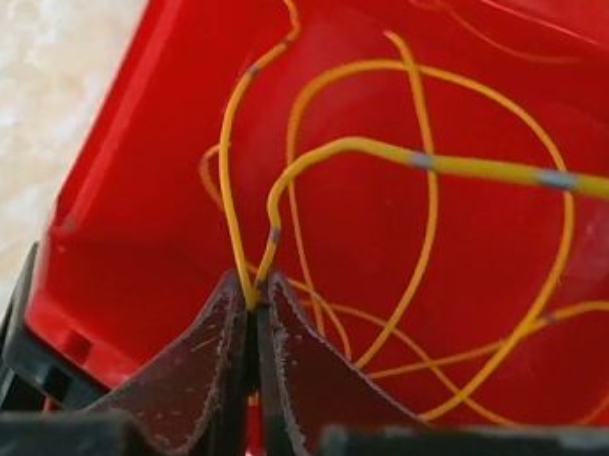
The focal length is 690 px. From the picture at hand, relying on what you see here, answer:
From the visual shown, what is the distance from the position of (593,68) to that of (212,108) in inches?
4.73

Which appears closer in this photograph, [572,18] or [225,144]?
[572,18]

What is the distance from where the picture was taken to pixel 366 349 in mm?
216

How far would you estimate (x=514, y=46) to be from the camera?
0.491 ft

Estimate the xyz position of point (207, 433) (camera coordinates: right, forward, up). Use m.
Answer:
(-0.010, 0.069, -0.020)

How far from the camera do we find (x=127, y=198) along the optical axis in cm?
21.0

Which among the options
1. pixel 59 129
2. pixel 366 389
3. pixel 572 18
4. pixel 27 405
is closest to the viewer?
pixel 366 389

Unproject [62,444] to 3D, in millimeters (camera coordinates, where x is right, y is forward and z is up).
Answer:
(-12, 33, -10)

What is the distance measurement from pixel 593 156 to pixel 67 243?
150mm

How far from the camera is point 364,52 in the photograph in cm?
21.3

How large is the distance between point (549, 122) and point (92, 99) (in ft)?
0.517

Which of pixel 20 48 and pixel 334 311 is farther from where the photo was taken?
pixel 20 48

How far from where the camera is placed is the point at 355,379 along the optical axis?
9.1cm

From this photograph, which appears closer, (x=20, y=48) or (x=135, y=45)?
(x=135, y=45)

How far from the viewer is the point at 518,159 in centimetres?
20.0

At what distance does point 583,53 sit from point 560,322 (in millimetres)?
91

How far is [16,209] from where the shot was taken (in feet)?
0.861

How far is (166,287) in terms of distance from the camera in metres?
0.204

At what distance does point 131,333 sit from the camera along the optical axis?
0.165 metres

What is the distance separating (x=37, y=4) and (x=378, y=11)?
0.140 meters

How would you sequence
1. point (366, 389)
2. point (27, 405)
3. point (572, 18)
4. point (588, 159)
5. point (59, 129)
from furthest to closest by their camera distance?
1. point (59, 129)
2. point (27, 405)
3. point (588, 159)
4. point (572, 18)
5. point (366, 389)

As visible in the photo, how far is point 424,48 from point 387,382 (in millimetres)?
101

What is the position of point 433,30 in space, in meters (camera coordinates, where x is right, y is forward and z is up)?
(0.034, 0.181, 0.052)
